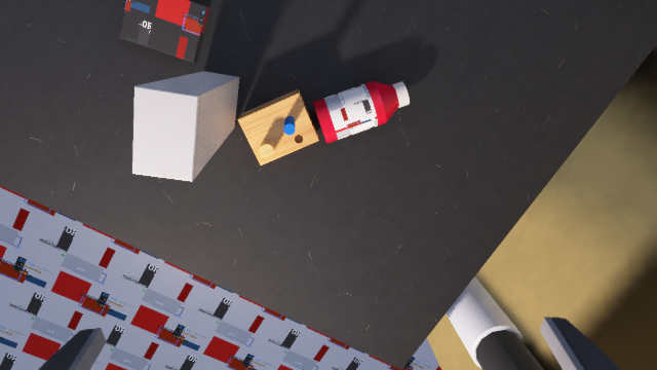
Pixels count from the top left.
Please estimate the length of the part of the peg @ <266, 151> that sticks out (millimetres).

around 23 mm

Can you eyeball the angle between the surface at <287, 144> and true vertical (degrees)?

around 90°

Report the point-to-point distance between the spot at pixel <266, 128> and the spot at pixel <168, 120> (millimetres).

around 193 mm

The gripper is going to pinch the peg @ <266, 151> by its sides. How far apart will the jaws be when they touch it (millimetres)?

around 17 mm

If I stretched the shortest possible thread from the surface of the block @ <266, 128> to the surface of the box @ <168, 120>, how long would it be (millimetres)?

around 9 mm

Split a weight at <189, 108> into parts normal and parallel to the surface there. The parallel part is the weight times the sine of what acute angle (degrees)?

around 0°

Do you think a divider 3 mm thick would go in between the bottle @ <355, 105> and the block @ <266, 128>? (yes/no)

yes

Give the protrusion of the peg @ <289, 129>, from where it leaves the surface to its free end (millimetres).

around 55 mm

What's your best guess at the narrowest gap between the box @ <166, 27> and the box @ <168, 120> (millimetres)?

around 13 mm

